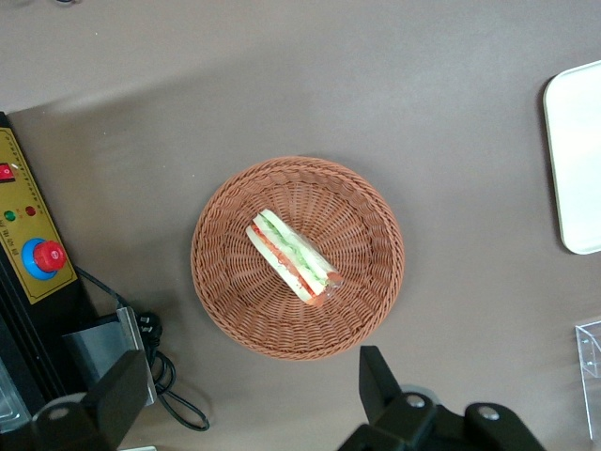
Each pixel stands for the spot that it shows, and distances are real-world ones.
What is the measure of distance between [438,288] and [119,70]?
1.840ft

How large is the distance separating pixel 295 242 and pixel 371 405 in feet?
1.128

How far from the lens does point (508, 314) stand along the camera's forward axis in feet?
1.869

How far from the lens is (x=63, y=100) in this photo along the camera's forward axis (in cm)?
51.0

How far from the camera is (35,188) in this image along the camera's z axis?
51.7cm

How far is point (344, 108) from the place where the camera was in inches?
19.96

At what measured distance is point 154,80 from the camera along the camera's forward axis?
1.649ft

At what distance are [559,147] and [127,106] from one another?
61.3 centimetres

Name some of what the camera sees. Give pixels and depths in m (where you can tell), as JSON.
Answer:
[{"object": "cream tray", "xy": [577, 161], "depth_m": 0.517}, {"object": "black cable", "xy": [164, 375]}, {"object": "red button", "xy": [37, 259], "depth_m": 0.474}, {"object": "round reddish-brown basket", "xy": [362, 211], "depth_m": 0.515}, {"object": "sandwich", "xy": [293, 257], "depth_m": 0.452}]

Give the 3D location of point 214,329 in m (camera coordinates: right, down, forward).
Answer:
(-0.142, 0.158, 0.582)

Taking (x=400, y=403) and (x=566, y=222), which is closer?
(x=400, y=403)

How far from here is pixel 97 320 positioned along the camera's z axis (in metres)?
0.516

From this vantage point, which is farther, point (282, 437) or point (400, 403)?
point (282, 437)

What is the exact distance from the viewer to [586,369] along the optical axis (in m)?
0.588

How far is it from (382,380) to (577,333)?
62.4cm

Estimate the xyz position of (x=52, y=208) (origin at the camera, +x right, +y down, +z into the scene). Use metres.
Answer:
(-0.376, -0.033, 0.541)

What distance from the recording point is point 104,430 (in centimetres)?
11.1

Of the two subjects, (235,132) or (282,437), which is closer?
(235,132)
